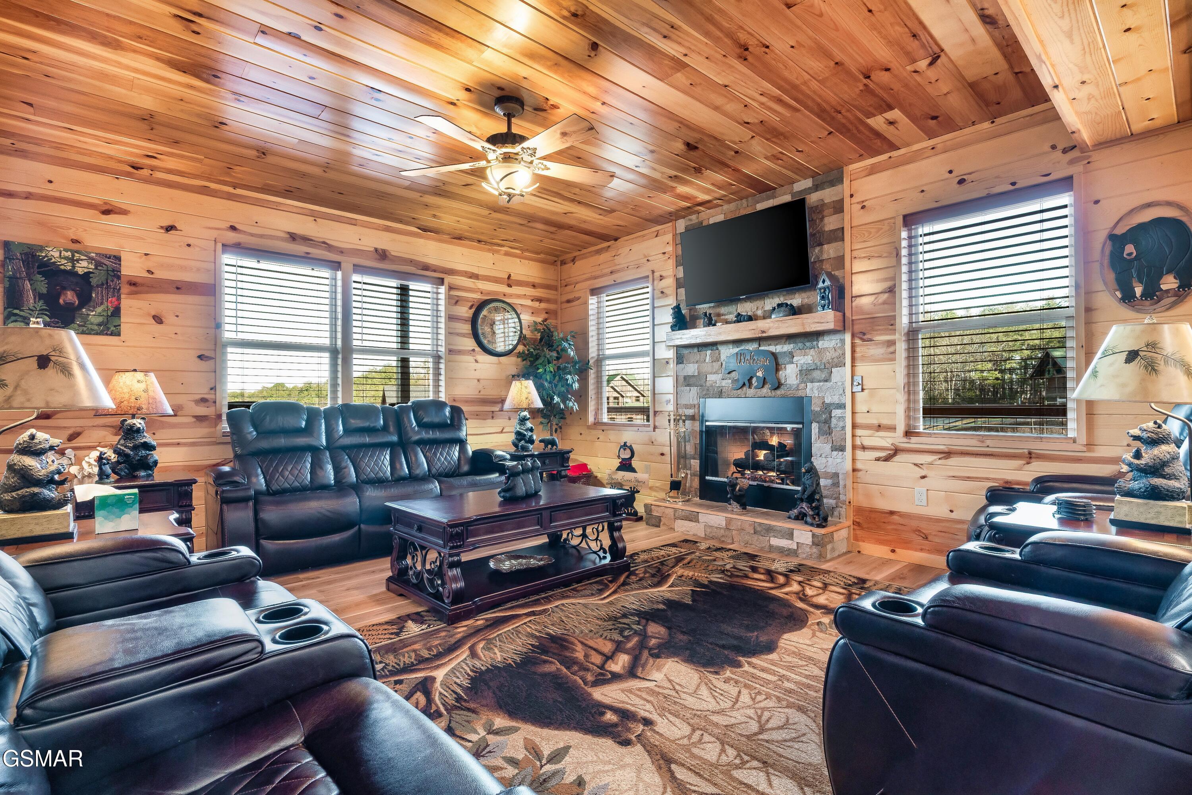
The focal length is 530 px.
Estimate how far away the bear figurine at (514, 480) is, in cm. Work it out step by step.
Edges: (512, 461), (512, 499)
Actual size ≈ 23.9 cm
Size in the image = 499 - 461 = 38 px
Depth = focal length × actual size / size in the image = 530 × 23.9 / 38 = 333.3 cm
